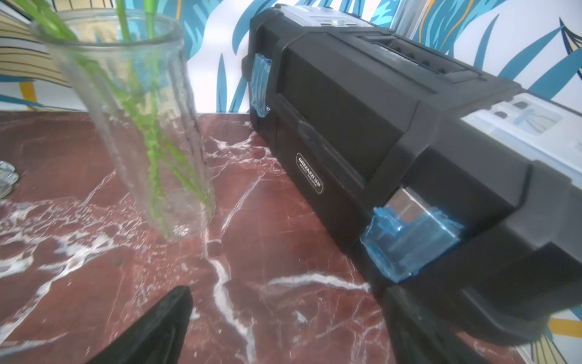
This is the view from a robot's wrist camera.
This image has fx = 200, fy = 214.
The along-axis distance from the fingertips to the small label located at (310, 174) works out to 18.0 centimetres.
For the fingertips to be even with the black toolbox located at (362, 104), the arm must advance 11.7 centimetres.
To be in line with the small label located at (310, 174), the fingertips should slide 2.9 centimetres right.
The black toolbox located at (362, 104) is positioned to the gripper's right.
